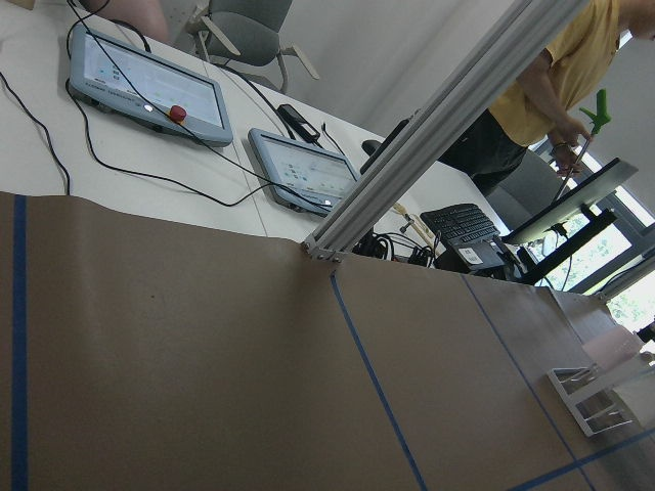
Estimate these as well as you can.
Query: How do the spot at pixel (330, 129) and the spot at pixel (449, 457) compare, which is closer to the camera?
Result: spot at pixel (449, 457)
Query: Estimate how far from the lens the spot at pixel (604, 449) is. (in cm) Just the number.
Result: 87.4
Query: Tell me the distance from the viewpoint to the spot at pixel (82, 364). (in cm) Just the number.
Result: 40.5
Query: Is the spot at pixel (106, 253) out past 70 centimeters from the camera?
Result: nope
Query: Which of the two, the spot at pixel (171, 208) or the spot at pixel (123, 336), is further from the camera?
Result: spot at pixel (171, 208)
